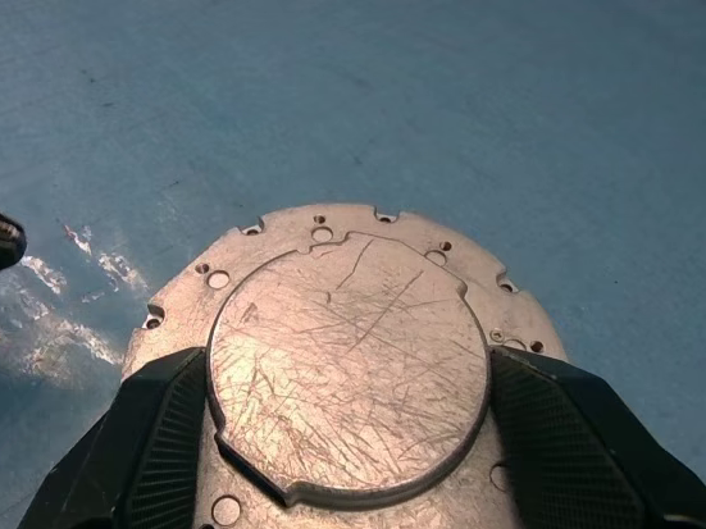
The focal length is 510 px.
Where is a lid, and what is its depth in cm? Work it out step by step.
Location: (347, 372)
Edges: (213, 397), (484, 348)
Size in the image = √((484 - 213)² + (397 - 348)²) = 275 px
Real size ≈ 5.4 cm
Distance from the camera = focal length × real size / size in the image = 510 × 5.4 / 275 = 10.0 cm
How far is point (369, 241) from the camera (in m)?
0.117
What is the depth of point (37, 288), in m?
0.157
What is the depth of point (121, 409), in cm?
7.6
